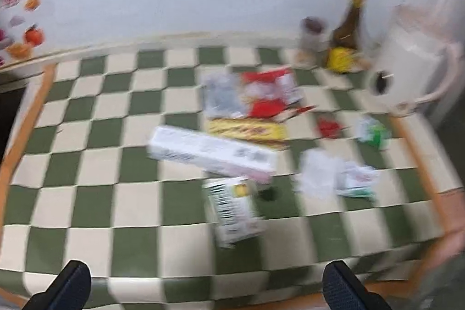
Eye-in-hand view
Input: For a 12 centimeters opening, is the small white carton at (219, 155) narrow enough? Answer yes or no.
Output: Yes
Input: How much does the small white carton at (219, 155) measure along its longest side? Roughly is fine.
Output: Around 22 centimeters
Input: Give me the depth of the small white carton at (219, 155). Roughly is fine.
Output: Around 46 centimeters
